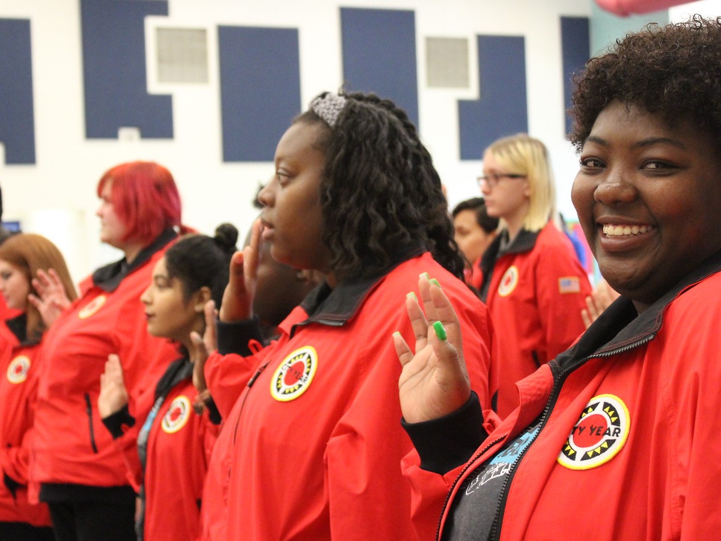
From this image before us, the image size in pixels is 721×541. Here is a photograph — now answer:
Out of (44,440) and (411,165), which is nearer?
(411,165)

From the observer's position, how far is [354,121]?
2.05 metres

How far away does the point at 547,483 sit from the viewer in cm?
120

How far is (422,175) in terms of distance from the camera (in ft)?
6.83

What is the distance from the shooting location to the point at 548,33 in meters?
11.1

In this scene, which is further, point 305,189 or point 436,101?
point 436,101

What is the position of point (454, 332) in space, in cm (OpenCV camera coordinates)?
(15, 10, 155)

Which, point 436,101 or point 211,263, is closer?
point 211,263

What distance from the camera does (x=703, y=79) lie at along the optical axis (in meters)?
1.21

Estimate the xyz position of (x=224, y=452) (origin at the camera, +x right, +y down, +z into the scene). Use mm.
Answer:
(-298, 398, 2061)

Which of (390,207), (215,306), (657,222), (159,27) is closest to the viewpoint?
(657,222)

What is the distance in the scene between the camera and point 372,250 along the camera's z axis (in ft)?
6.44

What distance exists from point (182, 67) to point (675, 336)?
9413mm

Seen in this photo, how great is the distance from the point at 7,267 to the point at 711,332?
357 centimetres

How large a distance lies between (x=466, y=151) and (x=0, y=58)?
504 cm

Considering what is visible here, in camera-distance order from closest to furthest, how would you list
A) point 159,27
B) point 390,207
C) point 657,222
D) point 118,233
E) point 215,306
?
point 657,222 < point 390,207 < point 215,306 < point 118,233 < point 159,27

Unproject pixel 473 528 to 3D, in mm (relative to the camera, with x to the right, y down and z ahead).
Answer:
(153, 350, 1284)

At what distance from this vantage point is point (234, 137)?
10.1 meters

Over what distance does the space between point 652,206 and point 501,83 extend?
9.93 metres

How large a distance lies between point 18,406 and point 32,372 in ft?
0.46

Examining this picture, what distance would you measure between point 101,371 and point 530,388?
2369mm

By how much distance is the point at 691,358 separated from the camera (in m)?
1.07

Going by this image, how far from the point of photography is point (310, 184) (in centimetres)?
205
